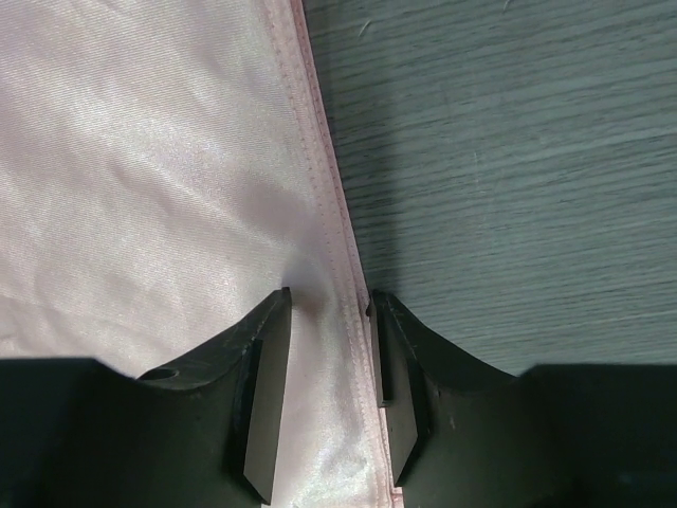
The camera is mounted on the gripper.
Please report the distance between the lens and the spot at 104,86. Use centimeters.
12.8 centimeters
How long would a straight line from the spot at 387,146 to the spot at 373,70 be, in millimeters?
23 millimeters
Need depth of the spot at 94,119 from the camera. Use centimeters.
13.2 centimeters
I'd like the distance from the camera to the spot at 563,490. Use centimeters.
3.1 centimeters
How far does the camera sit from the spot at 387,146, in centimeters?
13.1 centimeters
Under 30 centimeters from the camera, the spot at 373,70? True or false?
True
